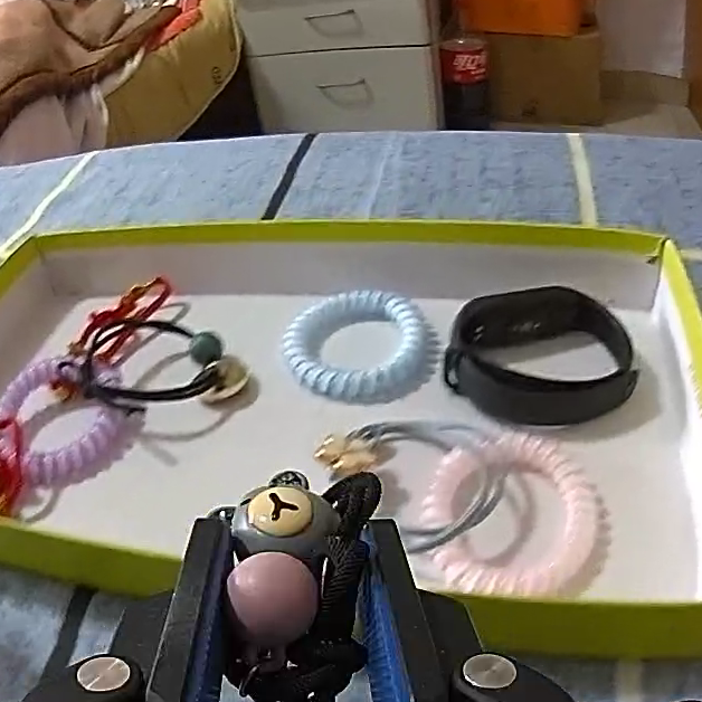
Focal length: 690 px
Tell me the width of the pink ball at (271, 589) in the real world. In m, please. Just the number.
0.014
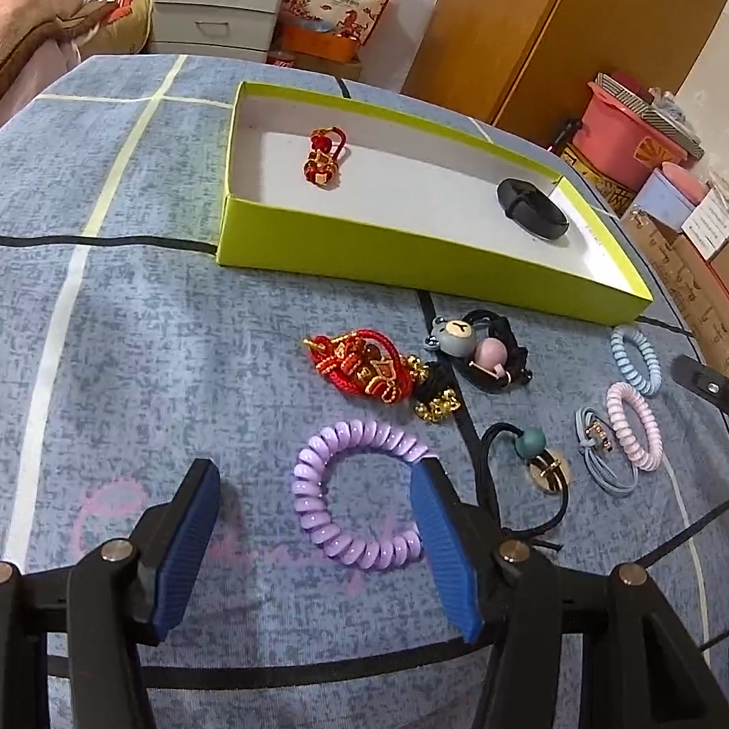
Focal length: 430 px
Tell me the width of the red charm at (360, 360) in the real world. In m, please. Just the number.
0.039
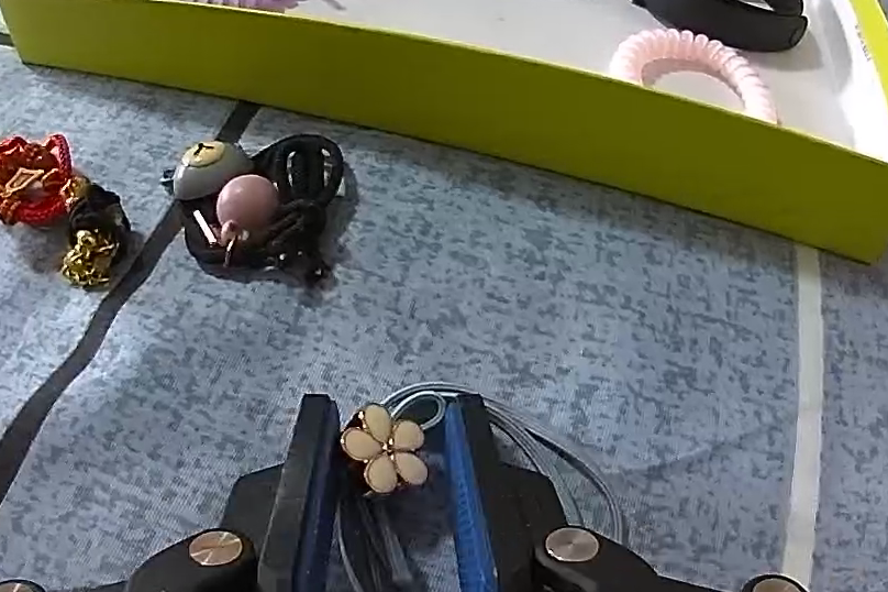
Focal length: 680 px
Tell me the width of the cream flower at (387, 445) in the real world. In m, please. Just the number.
0.012
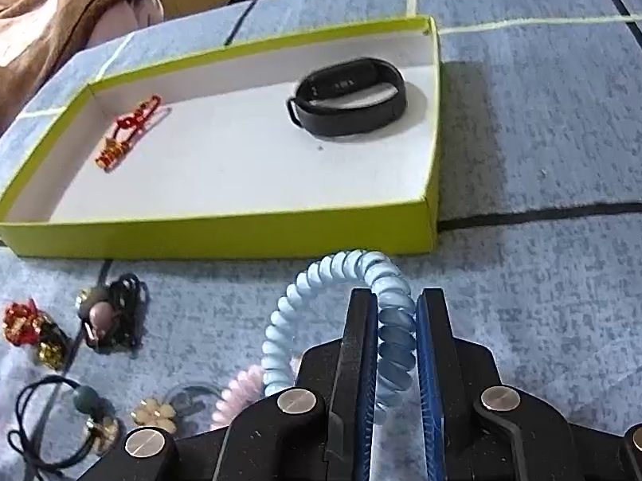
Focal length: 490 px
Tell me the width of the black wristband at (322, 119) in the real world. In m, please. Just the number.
0.069
